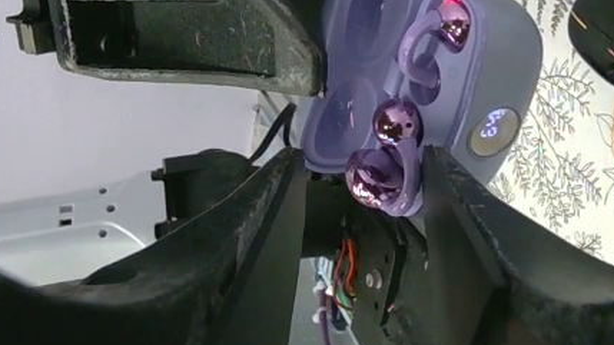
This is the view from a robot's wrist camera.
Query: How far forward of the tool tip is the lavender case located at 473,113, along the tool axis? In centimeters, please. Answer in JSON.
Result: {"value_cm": 0.8}
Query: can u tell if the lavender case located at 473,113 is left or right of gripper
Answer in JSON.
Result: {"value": "right"}
